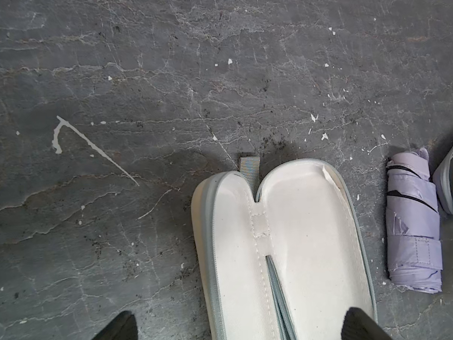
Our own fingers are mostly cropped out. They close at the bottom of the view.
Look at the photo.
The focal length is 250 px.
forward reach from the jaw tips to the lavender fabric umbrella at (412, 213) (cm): 18.9
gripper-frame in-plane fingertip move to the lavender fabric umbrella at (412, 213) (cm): right by 20.4, then down by 7.6
